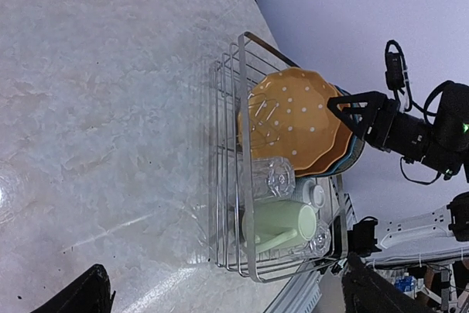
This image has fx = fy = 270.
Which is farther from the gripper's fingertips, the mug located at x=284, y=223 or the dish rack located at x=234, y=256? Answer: The dish rack.
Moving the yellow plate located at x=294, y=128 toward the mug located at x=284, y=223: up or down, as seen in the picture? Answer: Down.
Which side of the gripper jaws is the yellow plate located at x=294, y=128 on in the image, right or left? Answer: Right.
